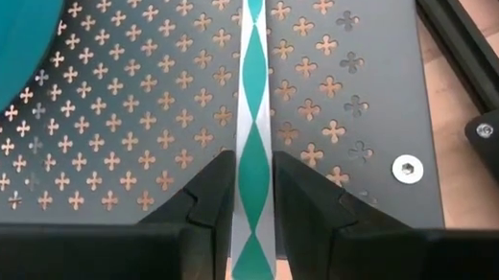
Input: If this photo were printed on thin paper and viewed from the printed side, on which side would the stand @ x=328, y=59 be: left or right?
Options: right | left
Output: right
Input: Placing a thin print of this photo face down on a lightbox and looking down through the paper, which side would the stand @ x=328, y=59 appear on: right or left?
Options: right | left
Output: left
